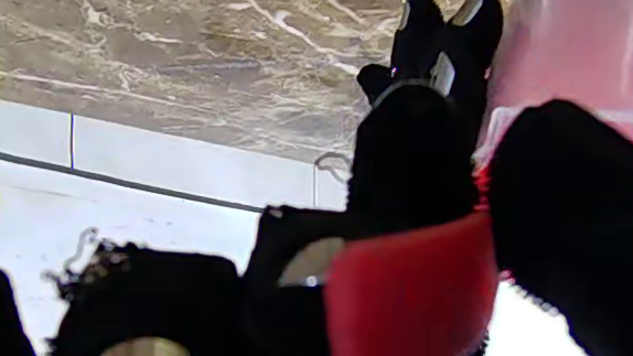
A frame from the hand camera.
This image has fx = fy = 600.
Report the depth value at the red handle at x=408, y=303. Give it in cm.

7.3 centimeters.

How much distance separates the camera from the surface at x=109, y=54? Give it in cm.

44.5 centimeters.

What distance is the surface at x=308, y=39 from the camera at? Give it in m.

0.432 meters.

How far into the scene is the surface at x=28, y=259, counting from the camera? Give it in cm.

62.4 centimeters.

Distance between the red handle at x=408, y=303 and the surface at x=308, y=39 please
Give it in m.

0.377 meters.

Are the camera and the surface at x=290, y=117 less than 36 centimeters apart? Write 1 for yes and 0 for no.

0

